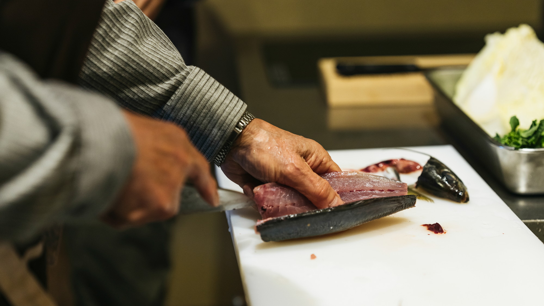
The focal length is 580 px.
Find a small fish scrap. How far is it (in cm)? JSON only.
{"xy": [441, 182], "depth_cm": 70.0}
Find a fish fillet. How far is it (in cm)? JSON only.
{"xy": [339, 182], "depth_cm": 68.0}
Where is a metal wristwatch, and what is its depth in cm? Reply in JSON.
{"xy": [232, 138], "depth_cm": 66.0}
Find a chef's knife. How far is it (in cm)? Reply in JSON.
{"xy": [203, 206], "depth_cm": 62.9}
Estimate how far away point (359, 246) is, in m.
0.626
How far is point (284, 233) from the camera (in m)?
0.613
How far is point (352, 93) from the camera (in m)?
1.043
